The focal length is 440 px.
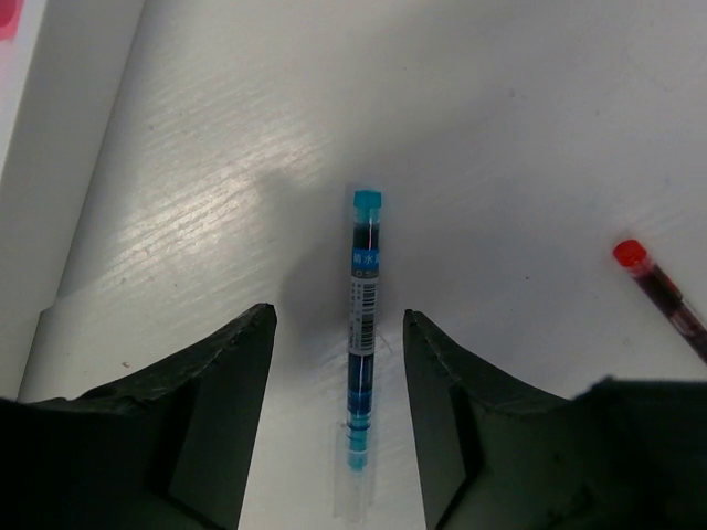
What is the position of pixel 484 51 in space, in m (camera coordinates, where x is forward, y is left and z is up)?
(0.140, -0.042, 0.071)

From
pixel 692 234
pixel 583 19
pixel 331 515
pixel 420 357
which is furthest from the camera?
pixel 331 515

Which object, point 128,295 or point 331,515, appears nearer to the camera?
point 128,295

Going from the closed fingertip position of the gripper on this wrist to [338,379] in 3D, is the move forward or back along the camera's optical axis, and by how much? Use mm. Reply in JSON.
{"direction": "forward", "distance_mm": 23}

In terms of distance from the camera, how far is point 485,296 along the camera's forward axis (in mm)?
163

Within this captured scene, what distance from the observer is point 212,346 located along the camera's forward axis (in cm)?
10.4

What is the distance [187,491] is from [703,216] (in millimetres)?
185

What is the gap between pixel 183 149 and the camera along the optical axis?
0.15 metres

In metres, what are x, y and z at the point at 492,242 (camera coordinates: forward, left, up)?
(0.158, -0.050, 0.010)

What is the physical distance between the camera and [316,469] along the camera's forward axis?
0.604 feet

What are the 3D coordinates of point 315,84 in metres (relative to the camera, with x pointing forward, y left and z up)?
(0.142, 0.013, 0.060)

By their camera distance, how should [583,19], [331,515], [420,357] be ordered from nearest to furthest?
[420,357]
[583,19]
[331,515]

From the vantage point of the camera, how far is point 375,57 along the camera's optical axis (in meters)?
0.14

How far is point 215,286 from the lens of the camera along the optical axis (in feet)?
0.53

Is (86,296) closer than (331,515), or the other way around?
(86,296)

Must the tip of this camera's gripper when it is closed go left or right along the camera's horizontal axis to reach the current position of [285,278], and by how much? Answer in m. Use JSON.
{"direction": "left", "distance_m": 0.019}

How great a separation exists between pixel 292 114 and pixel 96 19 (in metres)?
0.06

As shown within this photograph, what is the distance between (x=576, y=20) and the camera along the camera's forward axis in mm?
137

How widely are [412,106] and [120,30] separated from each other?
91 millimetres

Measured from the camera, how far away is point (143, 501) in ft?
0.21

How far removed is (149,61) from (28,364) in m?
0.12

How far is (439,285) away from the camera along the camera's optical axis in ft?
0.53

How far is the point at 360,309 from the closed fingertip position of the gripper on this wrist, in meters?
0.01

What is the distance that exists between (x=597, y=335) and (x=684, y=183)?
0.06 meters

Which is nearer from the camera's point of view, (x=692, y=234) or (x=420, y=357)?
(x=420, y=357)

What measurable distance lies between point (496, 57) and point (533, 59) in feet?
0.04

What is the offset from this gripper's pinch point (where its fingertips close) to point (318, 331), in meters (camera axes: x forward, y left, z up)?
(0.017, 0.007, -0.007)
